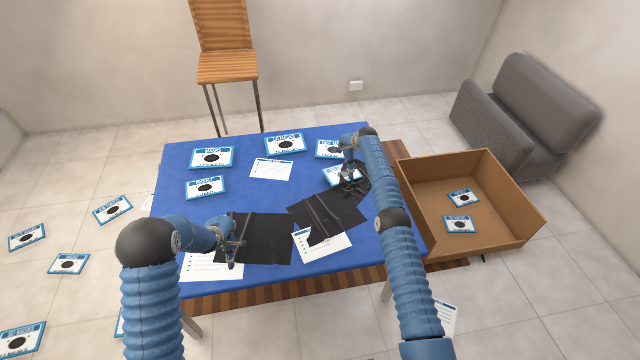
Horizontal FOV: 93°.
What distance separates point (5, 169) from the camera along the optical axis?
2.683 metres

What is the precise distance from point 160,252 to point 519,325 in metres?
2.152

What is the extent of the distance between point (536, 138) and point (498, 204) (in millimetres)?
728

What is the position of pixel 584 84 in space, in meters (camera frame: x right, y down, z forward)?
(1.975, -0.713, 2.283)

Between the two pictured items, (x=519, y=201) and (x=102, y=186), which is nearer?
(x=519, y=201)

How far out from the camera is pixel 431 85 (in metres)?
3.465

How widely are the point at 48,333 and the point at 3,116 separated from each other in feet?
7.077

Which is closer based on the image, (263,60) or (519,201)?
(519,201)

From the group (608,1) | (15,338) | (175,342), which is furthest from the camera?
(608,1)

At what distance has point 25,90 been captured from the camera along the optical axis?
2.670m

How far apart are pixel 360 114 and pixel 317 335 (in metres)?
2.229

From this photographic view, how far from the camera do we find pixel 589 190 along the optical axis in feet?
7.718

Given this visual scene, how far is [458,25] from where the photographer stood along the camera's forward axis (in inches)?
117.73

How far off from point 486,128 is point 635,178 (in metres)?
1.004

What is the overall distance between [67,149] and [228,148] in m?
2.100

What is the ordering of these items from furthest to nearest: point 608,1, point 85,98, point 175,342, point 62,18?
point 85,98
point 62,18
point 608,1
point 175,342

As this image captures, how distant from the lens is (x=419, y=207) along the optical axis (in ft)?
6.713

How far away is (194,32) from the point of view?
2583 mm

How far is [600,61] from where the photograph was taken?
2154 mm

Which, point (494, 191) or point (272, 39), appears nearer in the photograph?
point (494, 191)

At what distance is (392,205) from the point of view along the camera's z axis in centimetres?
93.3

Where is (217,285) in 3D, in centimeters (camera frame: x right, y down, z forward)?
(-43.2, 44.5, 128.9)

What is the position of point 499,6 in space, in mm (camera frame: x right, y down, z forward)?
(1719, -1661, 2927)
